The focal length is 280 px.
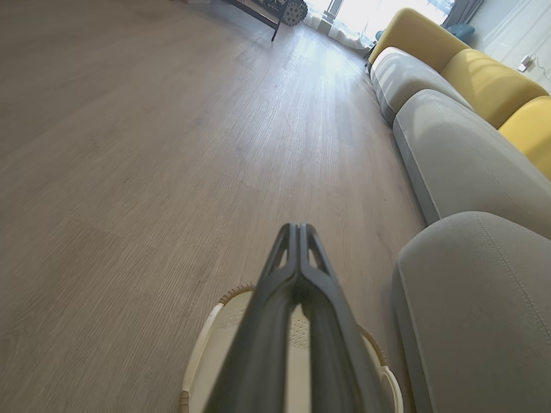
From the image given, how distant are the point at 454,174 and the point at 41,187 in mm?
1189

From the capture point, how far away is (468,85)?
6.481 ft

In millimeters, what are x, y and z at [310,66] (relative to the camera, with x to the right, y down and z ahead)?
(252, -1035, 2023)

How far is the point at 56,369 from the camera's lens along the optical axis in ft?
1.38

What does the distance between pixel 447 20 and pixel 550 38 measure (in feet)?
5.25

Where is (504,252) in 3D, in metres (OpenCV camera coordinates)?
(0.423, 0.086, 0.475)

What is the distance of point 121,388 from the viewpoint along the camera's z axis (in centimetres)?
43.0

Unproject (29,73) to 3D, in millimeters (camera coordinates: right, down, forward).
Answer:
(-697, -377, 824)

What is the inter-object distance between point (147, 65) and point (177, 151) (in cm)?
52.0

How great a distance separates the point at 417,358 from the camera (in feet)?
1.74

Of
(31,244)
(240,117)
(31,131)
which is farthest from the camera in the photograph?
(240,117)

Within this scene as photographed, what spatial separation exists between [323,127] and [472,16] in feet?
10.40

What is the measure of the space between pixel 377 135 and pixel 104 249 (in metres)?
1.46

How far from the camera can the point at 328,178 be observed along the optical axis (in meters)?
1.05

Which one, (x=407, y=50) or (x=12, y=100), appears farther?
(x=407, y=50)

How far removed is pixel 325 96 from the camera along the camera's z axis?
5.533ft

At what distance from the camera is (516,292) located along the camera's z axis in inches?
16.40

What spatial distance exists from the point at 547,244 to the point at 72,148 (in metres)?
1.09

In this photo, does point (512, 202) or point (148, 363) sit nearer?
point (148, 363)

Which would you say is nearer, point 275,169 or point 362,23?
point 275,169

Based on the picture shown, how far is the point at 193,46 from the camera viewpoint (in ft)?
4.65

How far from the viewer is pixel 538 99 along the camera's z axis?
1396 millimetres

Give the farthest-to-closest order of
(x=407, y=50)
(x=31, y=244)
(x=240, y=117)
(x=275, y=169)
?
(x=407, y=50)
(x=240, y=117)
(x=275, y=169)
(x=31, y=244)
